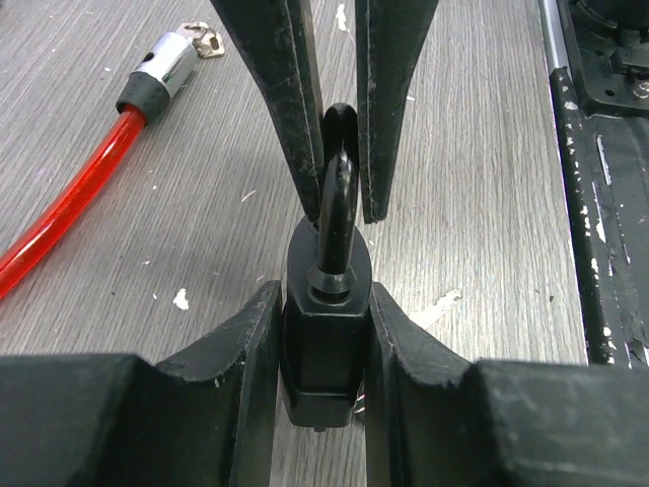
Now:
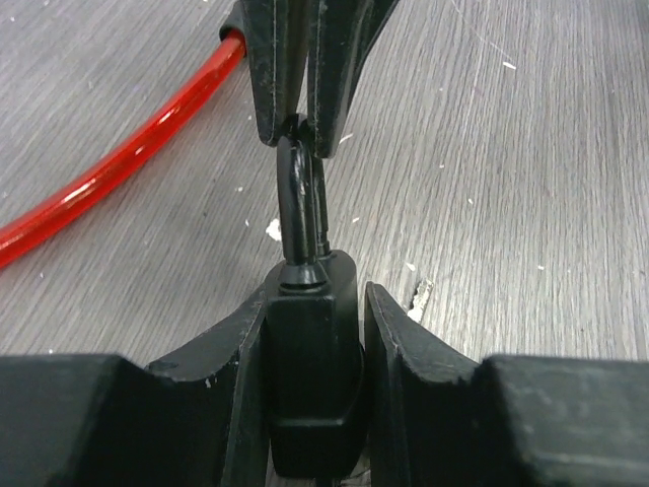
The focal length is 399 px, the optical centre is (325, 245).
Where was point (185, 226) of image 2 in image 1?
[94, 308]
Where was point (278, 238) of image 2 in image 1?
[185, 307]
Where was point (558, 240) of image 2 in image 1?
[456, 270]
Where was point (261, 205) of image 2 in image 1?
[167, 276]
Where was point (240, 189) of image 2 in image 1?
[147, 262]
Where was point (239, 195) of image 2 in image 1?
[146, 268]
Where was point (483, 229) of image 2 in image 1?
[384, 269]
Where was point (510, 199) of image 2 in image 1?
[410, 235]
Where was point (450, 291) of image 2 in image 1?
hidden
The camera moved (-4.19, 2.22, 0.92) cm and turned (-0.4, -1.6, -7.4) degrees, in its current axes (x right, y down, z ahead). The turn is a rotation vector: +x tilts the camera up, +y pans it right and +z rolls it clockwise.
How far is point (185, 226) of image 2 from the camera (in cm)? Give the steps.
In image 1: (94, 308)
Lens distortion: small
Corrected for the turn = (94, 308) rotated by (0.4, 1.6, 7.4) degrees = (103, 275)
Disparity in x = 103 - 185 = -82 px
Pixels from centre = 103 - 325 = -222 px
Depth = (focal length * move right - pixels from centre * move ahead) / disparity = (399 * (-4.19) - (-222) * 0.92) / (-82) = (-1671.81 - (-204.24)) / (-82) = -1467.57 / (-82) = 17.9 cm
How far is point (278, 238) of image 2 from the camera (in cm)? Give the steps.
In image 1: (185, 307)
Lens distortion: small
Corrected for the turn = (185, 307) rotated by (0.4, 1.6, 7.4) degrees = (191, 286)
Disparity in x = 191 - 278 = -87 px
Pixels from centre = 191 - 325 = -134 px
Depth = (focal length * move right - pixels from centre * move ahead) / disparity = (399 * (-4.19) - (-134) * 0.92) / (-87) = (-1671.81 - (-123.28)) / (-87) = -1548.53 / (-87) = 17.8 cm
